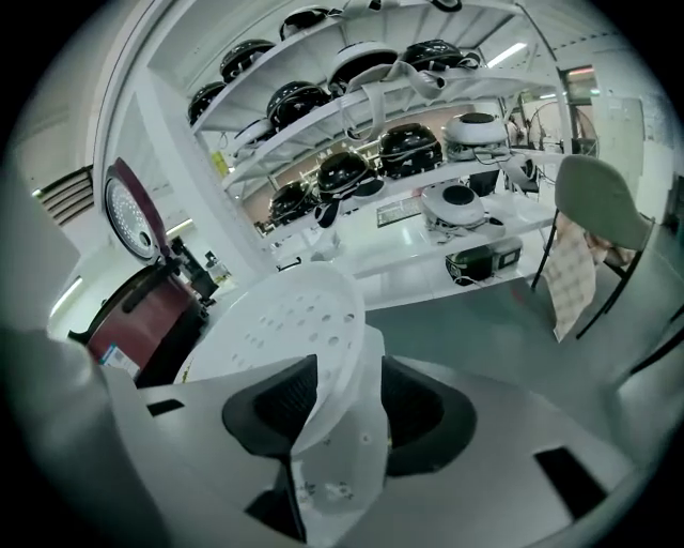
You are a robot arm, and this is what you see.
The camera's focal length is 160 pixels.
Check: the surface at (x=424, y=155) nearer than 30 cm to camera?
=> No
Range to the surface at (x=390, y=286)?
=> 142.3 cm
Range to the surface at (x=278, y=163)?
=> 103.3 cm
Depth to the surface at (x=291, y=188), please.
=> 95.8 cm
Camera distance of the surface at (x=454, y=172)?
=> 58.3 cm
